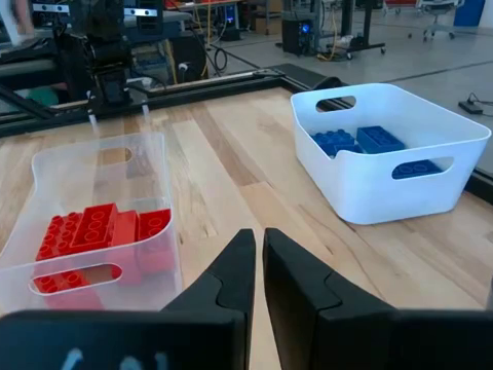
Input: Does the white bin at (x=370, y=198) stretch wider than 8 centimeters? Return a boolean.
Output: true
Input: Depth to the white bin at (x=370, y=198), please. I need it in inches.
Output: about 12 inches
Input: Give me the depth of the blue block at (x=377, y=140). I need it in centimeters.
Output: about 42 centimeters
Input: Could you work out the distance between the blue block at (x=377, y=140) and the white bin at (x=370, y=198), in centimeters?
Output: about 14 centimeters
